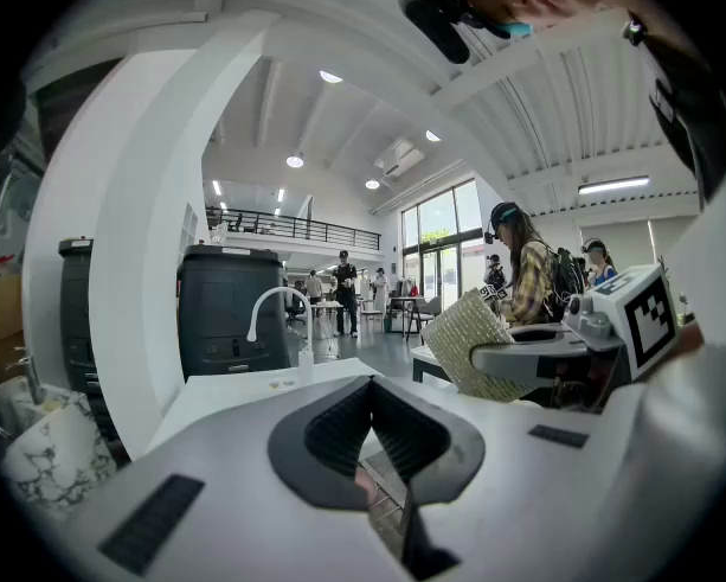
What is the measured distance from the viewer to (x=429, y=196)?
5.080m

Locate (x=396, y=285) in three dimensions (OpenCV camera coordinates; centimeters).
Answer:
(110.9, -19.9, 588.7)

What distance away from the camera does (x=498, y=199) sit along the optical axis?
124.60 inches

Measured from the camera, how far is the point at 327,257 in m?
5.987

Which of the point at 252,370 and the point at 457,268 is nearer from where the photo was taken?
the point at 252,370

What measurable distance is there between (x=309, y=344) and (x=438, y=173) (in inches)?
211.72

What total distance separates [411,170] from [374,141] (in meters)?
1.422

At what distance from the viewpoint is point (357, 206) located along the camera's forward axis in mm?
6207

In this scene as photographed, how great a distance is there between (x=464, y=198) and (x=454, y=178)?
2.127ft

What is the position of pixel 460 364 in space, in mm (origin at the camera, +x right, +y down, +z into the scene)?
(94, 72, 153)

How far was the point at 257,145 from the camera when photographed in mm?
3626

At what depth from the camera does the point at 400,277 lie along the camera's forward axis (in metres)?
6.002

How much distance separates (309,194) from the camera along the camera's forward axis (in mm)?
5223

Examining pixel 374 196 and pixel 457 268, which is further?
pixel 374 196

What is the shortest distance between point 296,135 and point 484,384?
581.4cm

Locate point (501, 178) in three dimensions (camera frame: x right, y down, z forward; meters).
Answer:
(1.934, -1.591, 1.864)

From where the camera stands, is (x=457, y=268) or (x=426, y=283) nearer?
(x=457, y=268)

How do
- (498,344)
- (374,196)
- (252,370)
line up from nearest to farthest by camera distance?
(498,344) < (252,370) < (374,196)

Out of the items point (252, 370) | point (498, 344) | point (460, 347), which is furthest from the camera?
point (252, 370)

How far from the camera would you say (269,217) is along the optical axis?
510.5cm

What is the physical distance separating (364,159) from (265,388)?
604.9 centimetres

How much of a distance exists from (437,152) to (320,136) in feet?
10.696

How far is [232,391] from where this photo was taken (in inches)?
18.83
